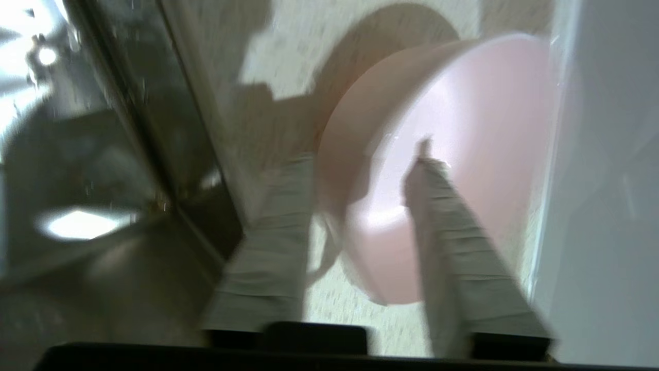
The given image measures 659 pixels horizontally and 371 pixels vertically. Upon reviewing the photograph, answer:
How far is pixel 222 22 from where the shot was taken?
0.128 metres

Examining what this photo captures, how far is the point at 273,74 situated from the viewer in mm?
144

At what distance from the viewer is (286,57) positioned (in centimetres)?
14.5

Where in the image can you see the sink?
(103, 155)

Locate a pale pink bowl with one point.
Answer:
(463, 134)

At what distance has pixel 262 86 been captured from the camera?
5.65 inches

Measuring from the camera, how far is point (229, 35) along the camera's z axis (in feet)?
0.431

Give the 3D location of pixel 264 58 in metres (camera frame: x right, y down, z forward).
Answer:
(-0.028, -0.055, 0.141)

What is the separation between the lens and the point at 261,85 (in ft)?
0.469

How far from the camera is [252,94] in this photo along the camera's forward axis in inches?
5.59

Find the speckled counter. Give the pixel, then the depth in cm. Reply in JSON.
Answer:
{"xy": [303, 36], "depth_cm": 14.6}

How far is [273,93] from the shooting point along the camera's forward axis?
0.147m

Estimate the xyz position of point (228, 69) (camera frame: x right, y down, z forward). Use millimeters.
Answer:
(-41, -48, 134)
